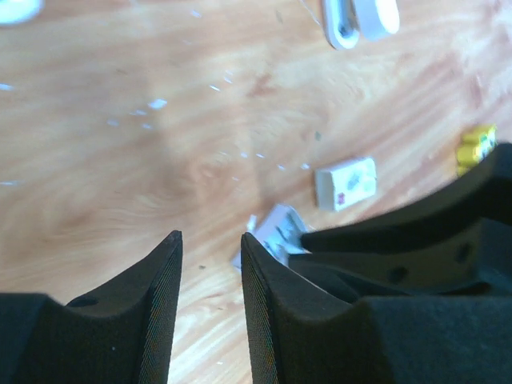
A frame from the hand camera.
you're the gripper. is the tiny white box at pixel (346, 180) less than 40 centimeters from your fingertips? Yep
